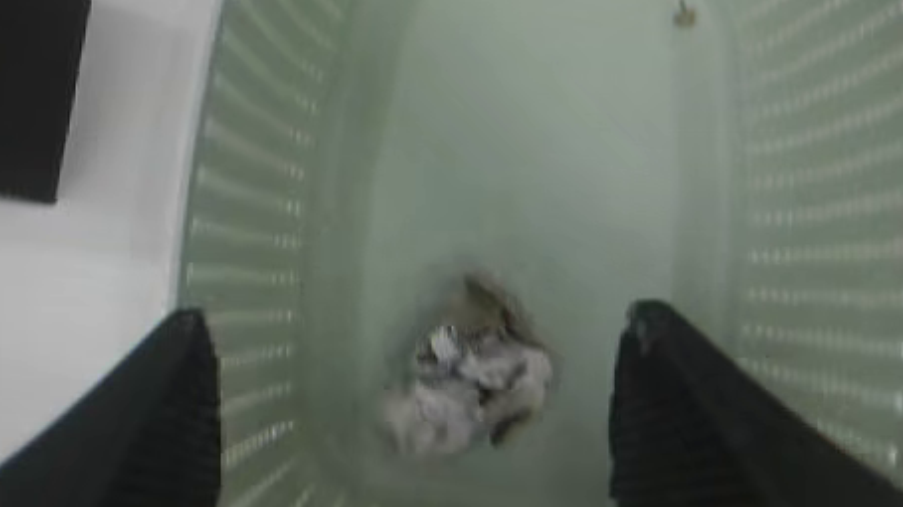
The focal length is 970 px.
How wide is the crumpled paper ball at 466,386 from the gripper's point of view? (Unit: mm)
37
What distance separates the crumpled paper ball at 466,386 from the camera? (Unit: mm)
282
